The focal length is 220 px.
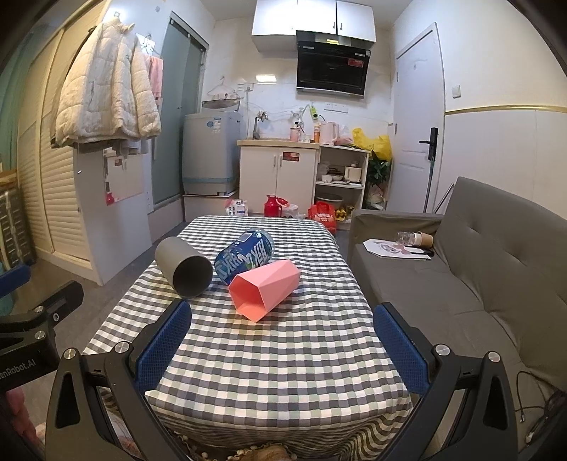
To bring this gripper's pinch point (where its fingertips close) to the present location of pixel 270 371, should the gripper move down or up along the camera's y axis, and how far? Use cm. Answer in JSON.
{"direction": "down", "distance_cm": 10.7}

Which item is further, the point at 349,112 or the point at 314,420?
the point at 349,112

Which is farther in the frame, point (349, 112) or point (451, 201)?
point (349, 112)

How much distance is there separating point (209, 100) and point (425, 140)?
2.169m

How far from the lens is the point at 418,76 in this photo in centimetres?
121.7

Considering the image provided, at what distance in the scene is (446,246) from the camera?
90.0 centimetres

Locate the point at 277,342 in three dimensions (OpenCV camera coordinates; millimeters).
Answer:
(-8, 126, 245)

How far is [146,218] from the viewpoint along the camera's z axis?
143.5 centimetres

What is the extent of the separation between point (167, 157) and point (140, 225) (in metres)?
0.692

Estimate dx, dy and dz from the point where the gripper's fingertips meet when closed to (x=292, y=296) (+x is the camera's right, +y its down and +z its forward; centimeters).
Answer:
(1.4, 5.4, 20.5)

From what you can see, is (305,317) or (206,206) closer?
(305,317)

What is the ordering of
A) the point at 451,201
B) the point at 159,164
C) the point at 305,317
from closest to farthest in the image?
the point at 305,317, the point at 451,201, the point at 159,164

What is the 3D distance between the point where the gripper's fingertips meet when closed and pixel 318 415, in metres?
0.138

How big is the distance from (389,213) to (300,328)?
101.3cm

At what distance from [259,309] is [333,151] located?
2.050m

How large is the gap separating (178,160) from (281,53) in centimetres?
164.8

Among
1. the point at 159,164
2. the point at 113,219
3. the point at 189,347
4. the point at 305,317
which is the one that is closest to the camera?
the point at 189,347

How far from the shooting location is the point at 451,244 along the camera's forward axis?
862 millimetres

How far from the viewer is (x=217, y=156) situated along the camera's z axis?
6.005 feet

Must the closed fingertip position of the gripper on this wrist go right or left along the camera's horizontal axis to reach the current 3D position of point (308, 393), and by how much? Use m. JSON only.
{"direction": "right", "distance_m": 0.024}

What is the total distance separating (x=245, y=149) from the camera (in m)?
1.878

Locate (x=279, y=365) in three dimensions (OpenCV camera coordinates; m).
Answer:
(-0.004, 0.141, 0.213)

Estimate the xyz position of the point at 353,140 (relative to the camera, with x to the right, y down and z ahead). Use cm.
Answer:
(70.7, -98.0, 196.5)

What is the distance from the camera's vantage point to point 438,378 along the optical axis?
47 mm

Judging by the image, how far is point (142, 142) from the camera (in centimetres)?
114.5

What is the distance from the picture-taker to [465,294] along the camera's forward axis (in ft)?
2.104

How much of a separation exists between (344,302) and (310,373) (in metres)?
0.139
